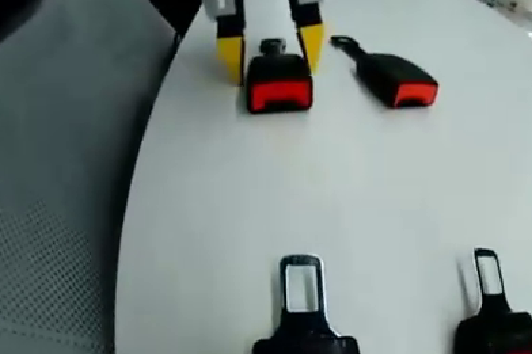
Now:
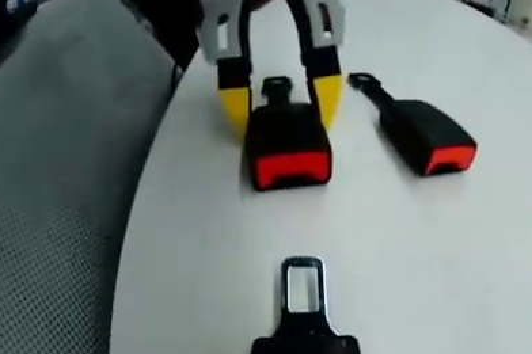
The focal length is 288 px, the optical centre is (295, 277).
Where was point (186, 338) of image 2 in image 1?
[190, 221]
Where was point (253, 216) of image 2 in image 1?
[246, 139]
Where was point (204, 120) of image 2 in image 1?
[204, 70]
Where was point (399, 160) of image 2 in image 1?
[371, 96]
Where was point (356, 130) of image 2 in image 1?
[335, 76]
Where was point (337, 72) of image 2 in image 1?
[319, 22]
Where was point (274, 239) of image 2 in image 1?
[266, 147]
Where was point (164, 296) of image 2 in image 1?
[171, 192]
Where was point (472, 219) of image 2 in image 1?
[436, 140]
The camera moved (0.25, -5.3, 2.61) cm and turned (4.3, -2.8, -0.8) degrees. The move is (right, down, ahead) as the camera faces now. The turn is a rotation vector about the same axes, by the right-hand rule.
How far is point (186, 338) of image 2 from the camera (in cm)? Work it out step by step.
Same point in image 1: (190, 221)
Lens distortion: too large to triangulate
Depth by eye ~ 13.8 cm
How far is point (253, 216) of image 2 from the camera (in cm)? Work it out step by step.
Same point in image 1: (246, 139)
Lens distortion: too large to triangulate
Depth by eye ~ 16.8 cm
